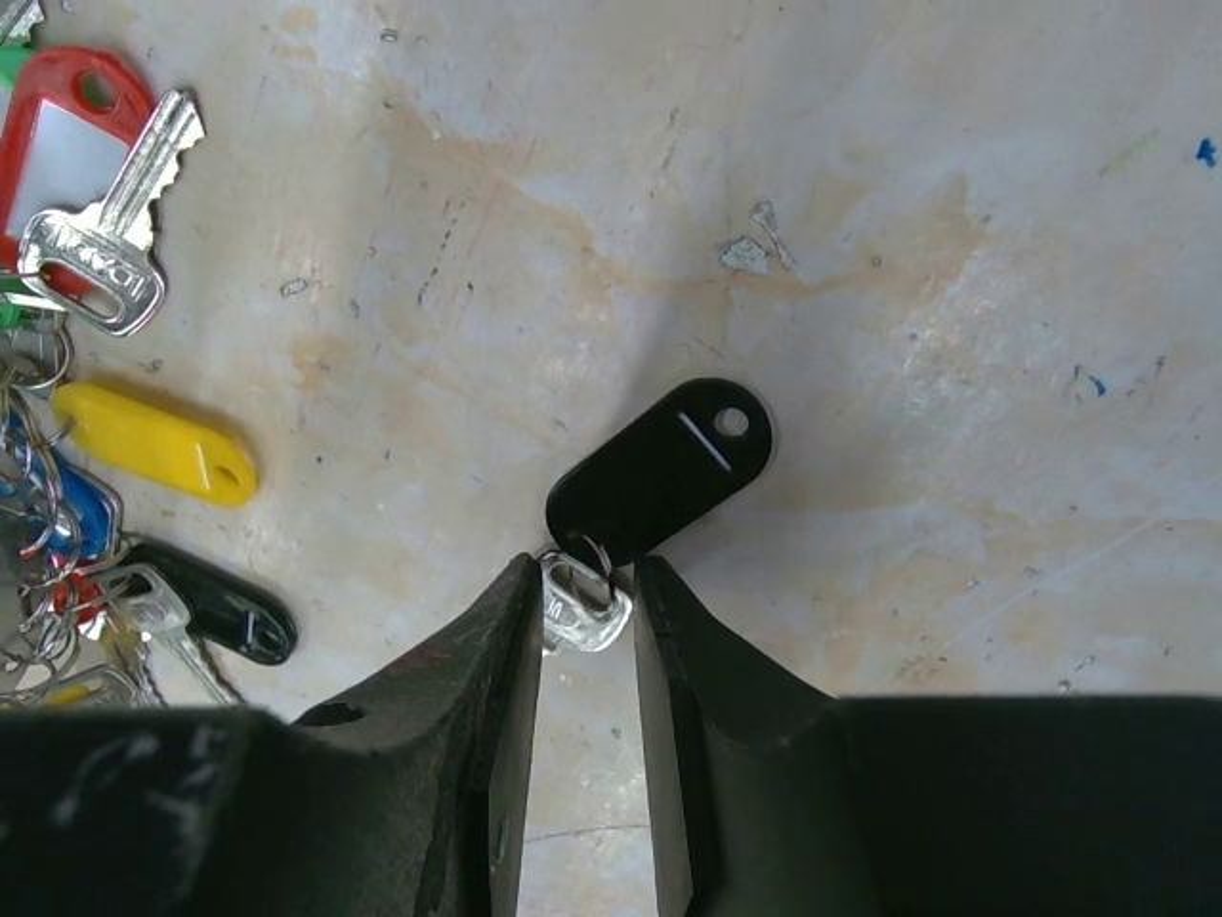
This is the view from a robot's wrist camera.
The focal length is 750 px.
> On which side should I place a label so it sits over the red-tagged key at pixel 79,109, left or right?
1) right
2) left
2
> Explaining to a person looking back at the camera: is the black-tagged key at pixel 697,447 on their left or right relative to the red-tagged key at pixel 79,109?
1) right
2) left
2
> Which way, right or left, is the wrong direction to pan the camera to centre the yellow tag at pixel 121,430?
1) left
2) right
2
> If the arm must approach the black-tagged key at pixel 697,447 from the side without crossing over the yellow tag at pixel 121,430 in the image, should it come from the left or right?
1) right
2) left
1
